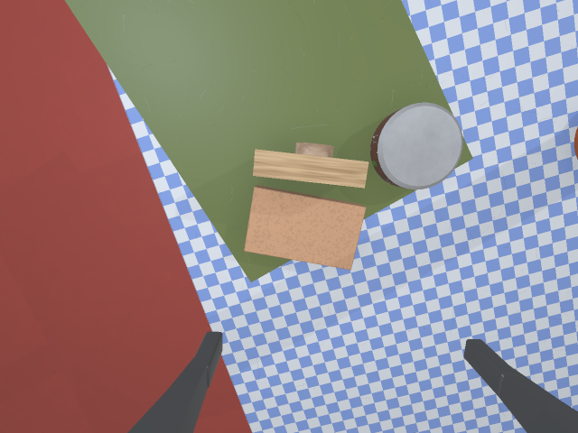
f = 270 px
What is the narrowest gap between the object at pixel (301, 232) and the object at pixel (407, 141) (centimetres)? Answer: 3.6
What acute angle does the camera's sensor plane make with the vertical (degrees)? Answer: 79
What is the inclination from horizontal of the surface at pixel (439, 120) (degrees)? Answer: 0
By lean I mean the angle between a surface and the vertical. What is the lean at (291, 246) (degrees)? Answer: 90
